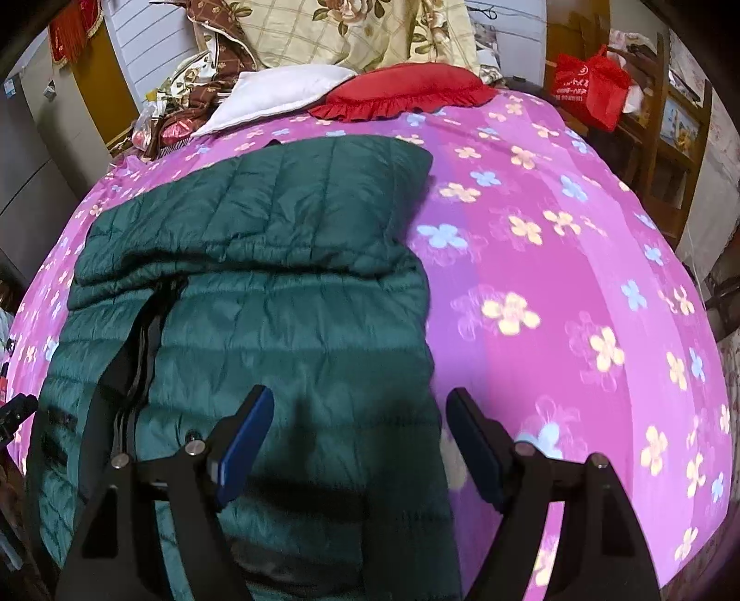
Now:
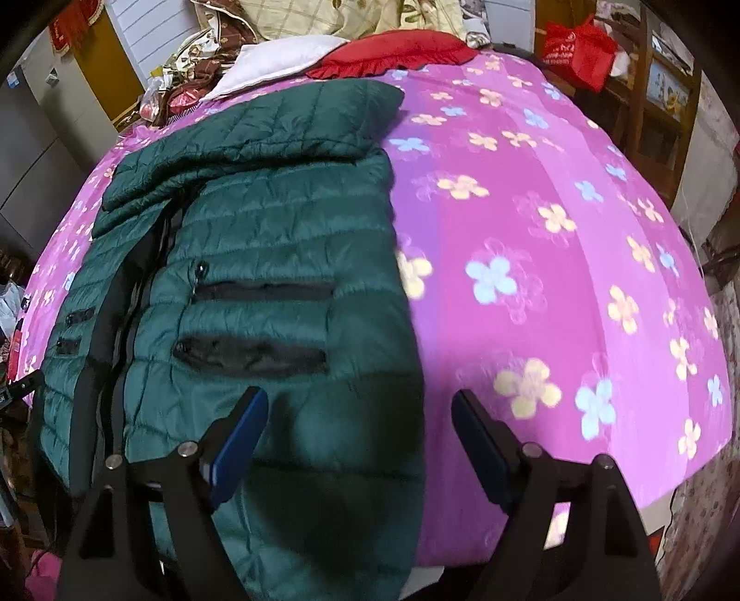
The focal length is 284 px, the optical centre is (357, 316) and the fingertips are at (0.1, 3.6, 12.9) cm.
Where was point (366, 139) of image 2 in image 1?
[397, 244]
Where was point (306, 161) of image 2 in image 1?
[316, 272]
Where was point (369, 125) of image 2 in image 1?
[398, 219]
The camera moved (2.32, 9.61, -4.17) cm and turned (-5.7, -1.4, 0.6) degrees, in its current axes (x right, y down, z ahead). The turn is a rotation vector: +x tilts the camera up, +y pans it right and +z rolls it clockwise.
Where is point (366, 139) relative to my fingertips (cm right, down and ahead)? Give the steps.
In image 1: (397, 244)
Lens distortion: too large to triangulate
Estimated depth ≈ 22.9 cm
Right of the camera ≈ 0.9 cm
Down from the camera ≈ -16.6 cm
From the fingertips = (right, down, depth) - fingertips = (0.9, -16.6, 22.9) - (0.1, 3.6, 12.9) = (0.8, -20.2, 10.0) cm
Between the fingers? no
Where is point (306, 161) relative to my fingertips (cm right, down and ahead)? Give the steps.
In image 1: (316, 272)
Lens distortion: too large to triangulate
Estimated depth ≈ 23.9 cm
Right of the camera ≈ -4.8 cm
Down from the camera ≈ -14.8 cm
From the fingertips = (right, down, depth) - fingertips = (-4.8, -14.8, 23.9) - (0.1, 3.6, 12.9) = (-4.9, -18.4, 11.0) cm
Between the fingers? no
